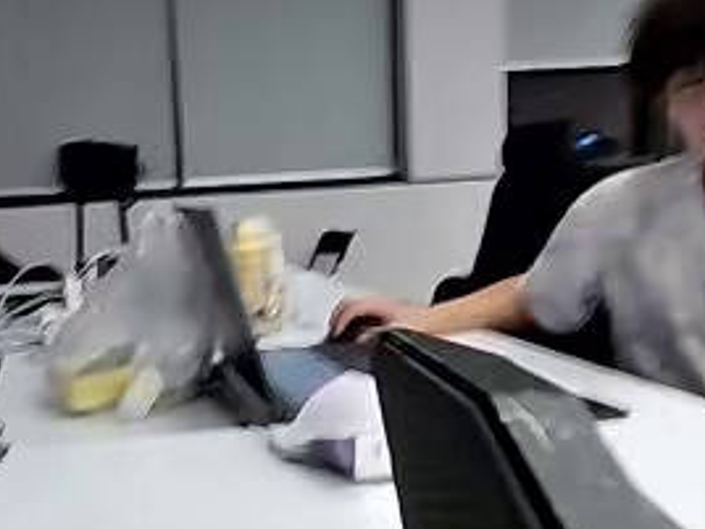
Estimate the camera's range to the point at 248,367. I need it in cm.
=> It's roughly 87.7 cm from the lens.
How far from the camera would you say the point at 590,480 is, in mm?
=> Estimated at 67 mm.
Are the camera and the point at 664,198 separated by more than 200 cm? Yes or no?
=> No
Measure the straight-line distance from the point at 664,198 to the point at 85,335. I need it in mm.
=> About 744 mm apart.
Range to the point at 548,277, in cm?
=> 120.1 cm from the camera.
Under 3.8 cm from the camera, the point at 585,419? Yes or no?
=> No
